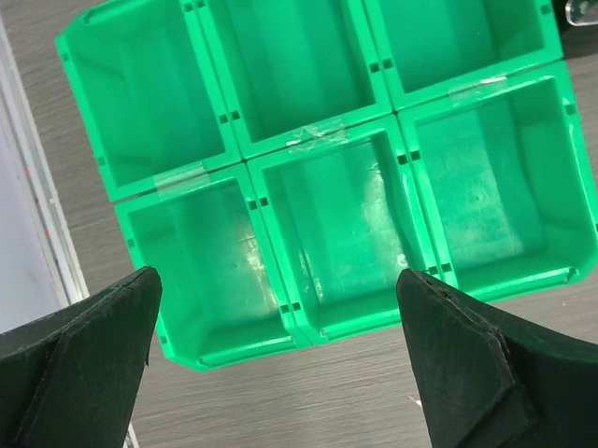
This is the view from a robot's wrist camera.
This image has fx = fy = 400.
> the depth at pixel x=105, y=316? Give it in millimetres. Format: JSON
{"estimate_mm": 100}
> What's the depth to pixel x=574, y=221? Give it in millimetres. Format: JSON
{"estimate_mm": 315}
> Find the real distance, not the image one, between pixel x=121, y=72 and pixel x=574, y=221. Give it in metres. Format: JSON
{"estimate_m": 0.419}
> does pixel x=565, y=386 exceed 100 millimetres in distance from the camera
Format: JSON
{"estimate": false}
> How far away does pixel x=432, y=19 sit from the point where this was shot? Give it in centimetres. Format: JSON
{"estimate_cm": 35.9}
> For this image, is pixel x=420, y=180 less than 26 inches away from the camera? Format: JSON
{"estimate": true}
